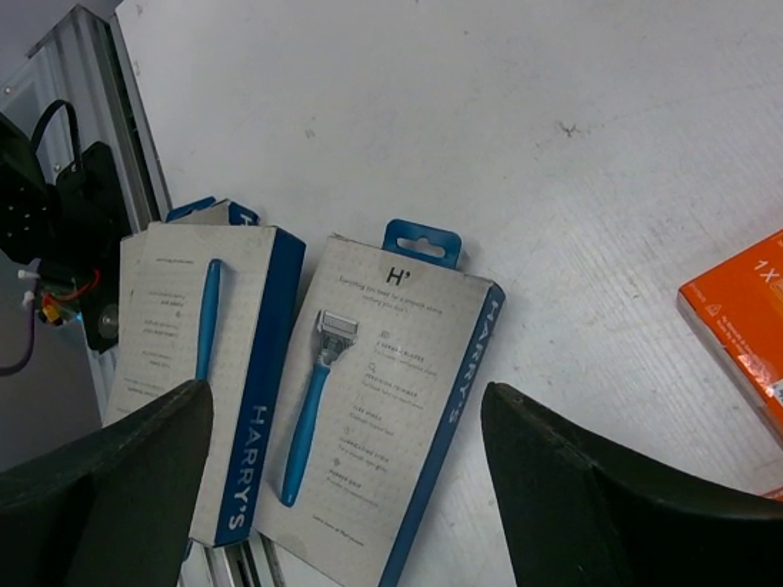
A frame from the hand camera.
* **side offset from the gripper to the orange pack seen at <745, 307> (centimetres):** right: 18.7
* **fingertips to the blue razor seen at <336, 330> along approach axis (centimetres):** 13.1
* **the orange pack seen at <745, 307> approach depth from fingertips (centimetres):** 8.7
